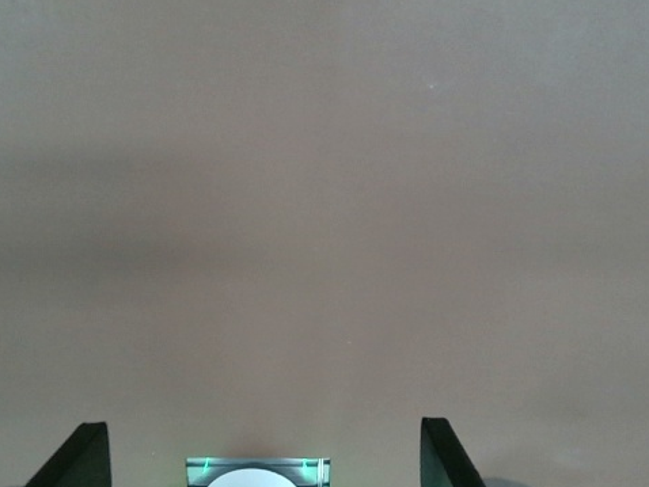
- Order the spot at [368, 476] and the spot at [169, 271] by distance to the camera: which is closest?
[a] the spot at [368, 476]
[b] the spot at [169, 271]
- [b] the spot at [169, 271]
- Is the camera more than 100 cm away from the spot at [497, 342]?
[a] No
[b] Yes
- [a] No
- Camera-to-spot at [573, 361] range?
[a] 314.7 cm
[b] 68.5 cm
[c] 146.8 cm
[d] 31.9 cm
- [b] 68.5 cm
- Which object, the spot at [177, 7] or the spot at [646, 453], has more distance to the camera?
[a] the spot at [177, 7]
[b] the spot at [646, 453]
- [b] the spot at [646, 453]
- What's the depth of the spot at [307, 41] in this frame?
[a] 13.2 cm
[b] 33.6 cm
[c] 21.1 cm
[d] 53.4 cm
- [d] 53.4 cm
